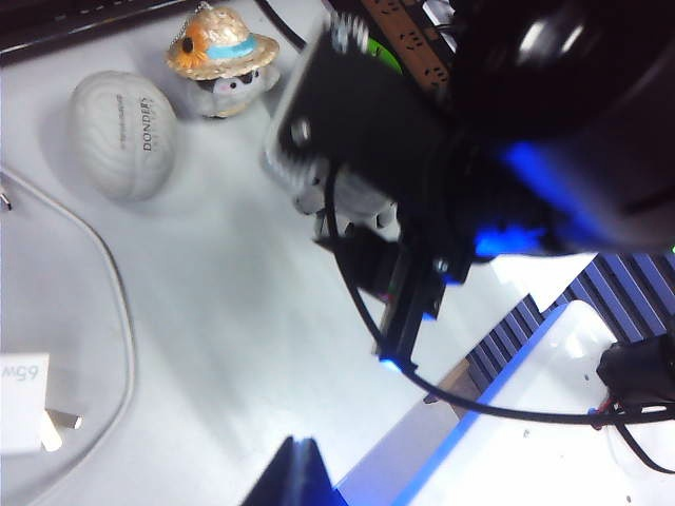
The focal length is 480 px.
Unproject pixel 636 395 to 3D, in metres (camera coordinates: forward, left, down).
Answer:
(0.440, -0.265, 0.130)

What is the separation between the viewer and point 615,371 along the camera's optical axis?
45.5 cm

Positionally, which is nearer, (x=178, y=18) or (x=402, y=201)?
(x=402, y=201)

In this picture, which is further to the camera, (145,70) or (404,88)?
(145,70)

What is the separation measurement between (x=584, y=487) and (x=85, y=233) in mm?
427

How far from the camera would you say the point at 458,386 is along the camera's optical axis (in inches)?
15.17

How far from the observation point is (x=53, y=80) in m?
0.300

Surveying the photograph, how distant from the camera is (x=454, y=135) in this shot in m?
0.203

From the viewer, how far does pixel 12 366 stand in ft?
0.695

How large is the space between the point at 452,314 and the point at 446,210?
0.216 meters

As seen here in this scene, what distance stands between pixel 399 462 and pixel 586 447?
0.666ft

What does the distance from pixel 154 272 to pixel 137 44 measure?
17.1 centimetres

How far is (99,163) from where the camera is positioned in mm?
263

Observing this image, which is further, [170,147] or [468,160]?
[170,147]

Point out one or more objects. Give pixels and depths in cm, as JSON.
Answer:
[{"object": "straw hat", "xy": [224, 58], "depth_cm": 30.7}]

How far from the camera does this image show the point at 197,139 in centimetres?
33.9

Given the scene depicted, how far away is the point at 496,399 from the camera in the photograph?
1.305 ft

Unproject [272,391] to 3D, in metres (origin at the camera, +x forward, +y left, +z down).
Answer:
(0.300, 0.046, 0.086)
